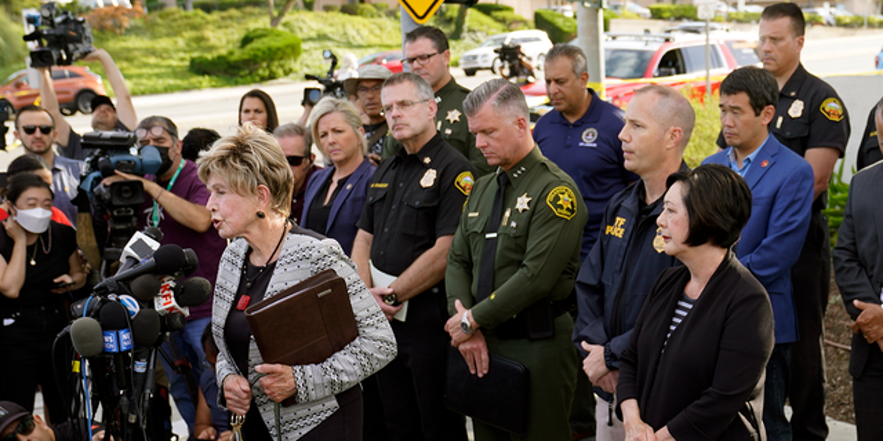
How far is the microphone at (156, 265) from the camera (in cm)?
295.7
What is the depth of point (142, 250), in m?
3.137
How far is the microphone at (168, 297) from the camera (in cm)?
302.9
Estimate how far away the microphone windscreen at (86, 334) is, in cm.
272.9
